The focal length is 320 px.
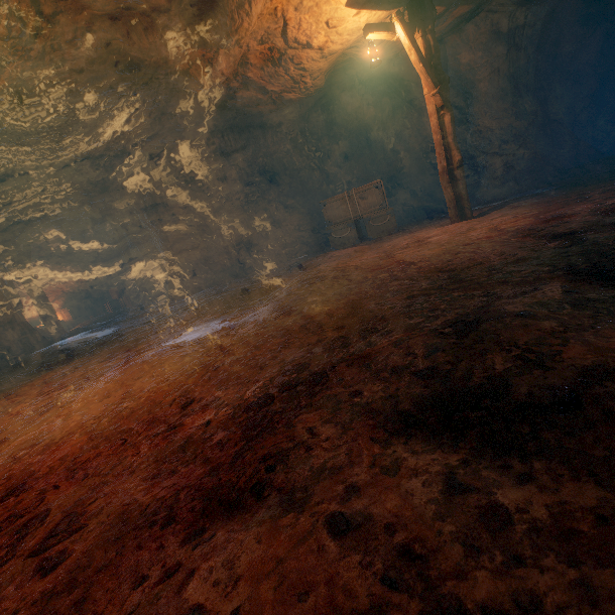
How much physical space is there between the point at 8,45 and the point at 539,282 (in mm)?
7614

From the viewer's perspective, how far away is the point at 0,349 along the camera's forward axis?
942cm

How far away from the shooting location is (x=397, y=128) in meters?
12.3

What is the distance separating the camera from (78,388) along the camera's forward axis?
12.3 ft

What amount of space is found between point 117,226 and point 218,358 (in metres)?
16.2

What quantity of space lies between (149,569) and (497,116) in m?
12.3

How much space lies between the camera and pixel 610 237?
112 inches

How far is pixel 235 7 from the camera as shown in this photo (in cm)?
542

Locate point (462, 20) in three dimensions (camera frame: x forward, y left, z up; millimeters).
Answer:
(8366, -4059, 7509)

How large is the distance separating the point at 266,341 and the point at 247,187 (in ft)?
39.0

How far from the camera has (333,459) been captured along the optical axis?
1350mm

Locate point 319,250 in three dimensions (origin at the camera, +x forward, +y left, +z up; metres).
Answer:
(12.72, -0.47, 2.25)

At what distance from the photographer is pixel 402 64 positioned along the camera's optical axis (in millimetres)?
10433

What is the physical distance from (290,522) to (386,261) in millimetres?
4792

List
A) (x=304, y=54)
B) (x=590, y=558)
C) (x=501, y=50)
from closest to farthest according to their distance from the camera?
(x=590, y=558) < (x=304, y=54) < (x=501, y=50)

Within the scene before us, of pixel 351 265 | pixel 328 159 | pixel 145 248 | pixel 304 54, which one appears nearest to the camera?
pixel 351 265

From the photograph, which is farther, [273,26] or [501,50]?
[501,50]

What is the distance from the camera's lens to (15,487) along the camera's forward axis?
6.72 ft

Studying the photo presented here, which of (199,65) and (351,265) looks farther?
(199,65)

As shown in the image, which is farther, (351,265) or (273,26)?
(273,26)

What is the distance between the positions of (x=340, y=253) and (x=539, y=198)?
4852 mm

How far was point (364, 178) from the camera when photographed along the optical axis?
1353 cm

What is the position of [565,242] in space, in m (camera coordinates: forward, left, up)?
(3.28, -2.67, 0.67)
